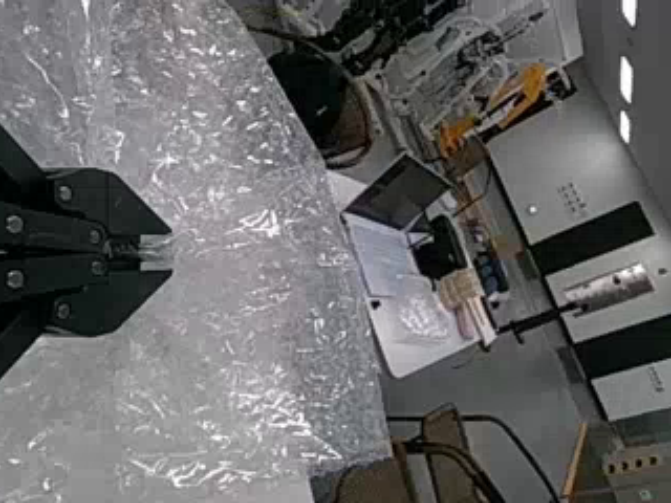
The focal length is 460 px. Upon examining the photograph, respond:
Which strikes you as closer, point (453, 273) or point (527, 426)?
point (453, 273)

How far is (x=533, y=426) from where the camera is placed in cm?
463.5

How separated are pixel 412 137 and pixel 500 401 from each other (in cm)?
293.0

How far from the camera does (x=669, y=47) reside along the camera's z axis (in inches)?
175.22

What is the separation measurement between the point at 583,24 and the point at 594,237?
4019 mm

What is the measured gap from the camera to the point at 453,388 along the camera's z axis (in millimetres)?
3323

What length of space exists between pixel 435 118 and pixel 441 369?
128.11 inches

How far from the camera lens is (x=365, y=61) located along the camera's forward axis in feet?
10.50

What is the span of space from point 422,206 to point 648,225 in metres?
9.05

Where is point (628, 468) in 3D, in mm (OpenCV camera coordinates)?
(4225, 3137, 6350)

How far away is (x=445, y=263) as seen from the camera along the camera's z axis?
1569mm

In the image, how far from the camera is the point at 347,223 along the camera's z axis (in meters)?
1.20

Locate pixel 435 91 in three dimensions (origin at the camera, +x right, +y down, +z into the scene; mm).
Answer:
(1115, -1792, 5014)

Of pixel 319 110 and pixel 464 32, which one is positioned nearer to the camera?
pixel 319 110

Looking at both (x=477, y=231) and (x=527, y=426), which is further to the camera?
(x=477, y=231)

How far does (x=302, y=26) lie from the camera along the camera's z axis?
334.8 cm

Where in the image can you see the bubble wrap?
(250,323)

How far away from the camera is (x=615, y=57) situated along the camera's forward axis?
6.43 metres
